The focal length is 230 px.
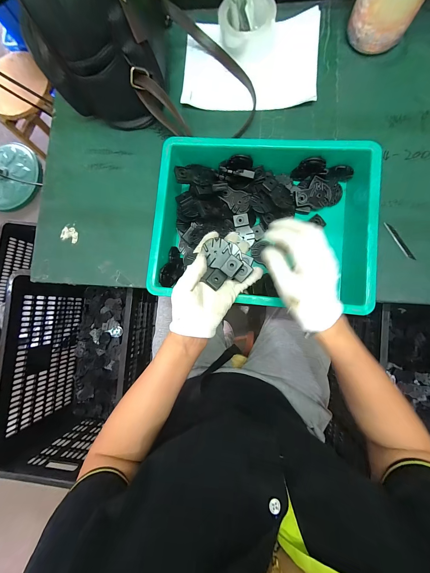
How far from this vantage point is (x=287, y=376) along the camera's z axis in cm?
48.7

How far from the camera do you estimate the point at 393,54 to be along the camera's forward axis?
434mm

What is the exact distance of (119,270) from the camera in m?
0.457

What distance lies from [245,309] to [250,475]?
0.922 m

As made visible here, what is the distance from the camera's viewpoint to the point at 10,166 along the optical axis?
1.197m

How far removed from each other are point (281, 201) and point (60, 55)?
0.408m

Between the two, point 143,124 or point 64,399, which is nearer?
point 143,124

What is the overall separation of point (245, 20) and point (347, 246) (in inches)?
17.24

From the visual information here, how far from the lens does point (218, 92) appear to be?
469 millimetres

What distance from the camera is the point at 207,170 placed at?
398 millimetres

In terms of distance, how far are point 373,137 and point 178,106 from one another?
1.250ft

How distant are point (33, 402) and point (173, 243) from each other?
707 mm

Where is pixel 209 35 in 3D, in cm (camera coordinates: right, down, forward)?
(-1.2, -49.0, 44.8)

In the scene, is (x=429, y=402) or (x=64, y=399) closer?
(x=429, y=402)

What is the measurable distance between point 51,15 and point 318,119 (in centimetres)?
43.9

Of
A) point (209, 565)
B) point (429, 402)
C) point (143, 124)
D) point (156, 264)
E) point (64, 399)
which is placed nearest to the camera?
point (209, 565)

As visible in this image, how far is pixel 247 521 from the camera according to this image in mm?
185

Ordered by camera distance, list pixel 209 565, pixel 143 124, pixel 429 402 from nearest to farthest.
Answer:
pixel 209 565
pixel 143 124
pixel 429 402

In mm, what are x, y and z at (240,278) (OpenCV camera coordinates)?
(36, -12, 328)

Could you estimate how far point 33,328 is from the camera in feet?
2.300

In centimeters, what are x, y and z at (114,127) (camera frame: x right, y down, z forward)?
(-21.0, -33.1, 47.7)

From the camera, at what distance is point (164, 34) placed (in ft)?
1.521

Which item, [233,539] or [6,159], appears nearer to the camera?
[233,539]
